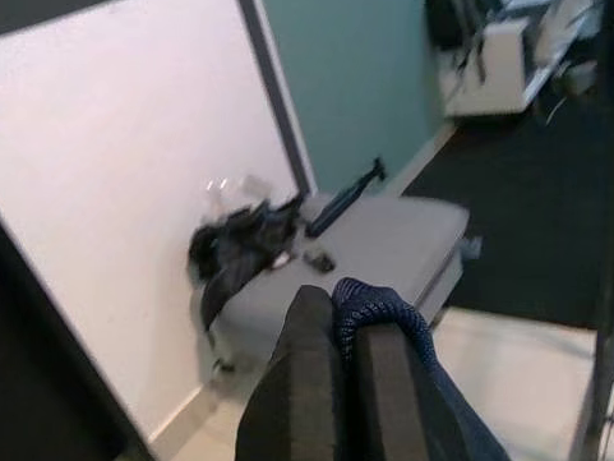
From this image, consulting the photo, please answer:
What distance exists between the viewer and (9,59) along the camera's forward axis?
85.3cm

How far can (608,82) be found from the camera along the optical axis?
656mm

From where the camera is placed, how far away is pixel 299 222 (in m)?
1.259

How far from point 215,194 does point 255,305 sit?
27.5 centimetres

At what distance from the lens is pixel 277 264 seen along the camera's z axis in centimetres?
114.5

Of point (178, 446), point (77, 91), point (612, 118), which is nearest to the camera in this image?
point (612, 118)

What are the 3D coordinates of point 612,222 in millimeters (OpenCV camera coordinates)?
(433, -11, 740)

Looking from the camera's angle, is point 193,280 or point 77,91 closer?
point 77,91

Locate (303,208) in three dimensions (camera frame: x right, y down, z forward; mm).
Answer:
(-11, -56, 1340)

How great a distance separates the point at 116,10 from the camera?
0.986 metres

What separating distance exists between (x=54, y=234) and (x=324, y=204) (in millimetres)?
646

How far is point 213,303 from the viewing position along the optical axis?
1103 millimetres

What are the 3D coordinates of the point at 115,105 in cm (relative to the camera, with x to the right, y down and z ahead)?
(-37.5, -24.5, 100.0)

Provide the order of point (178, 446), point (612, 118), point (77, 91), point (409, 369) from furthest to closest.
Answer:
point (178, 446) → point (77, 91) → point (612, 118) → point (409, 369)

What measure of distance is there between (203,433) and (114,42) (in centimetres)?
88.7

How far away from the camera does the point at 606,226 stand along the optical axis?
0.752m

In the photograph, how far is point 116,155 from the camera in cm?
101.2

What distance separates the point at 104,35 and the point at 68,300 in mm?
509

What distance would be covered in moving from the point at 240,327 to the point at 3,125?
59.2 cm

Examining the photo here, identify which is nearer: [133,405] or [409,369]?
[409,369]

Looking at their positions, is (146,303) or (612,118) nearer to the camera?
(612,118)

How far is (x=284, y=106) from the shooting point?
1377 millimetres

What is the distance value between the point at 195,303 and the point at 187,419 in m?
0.276
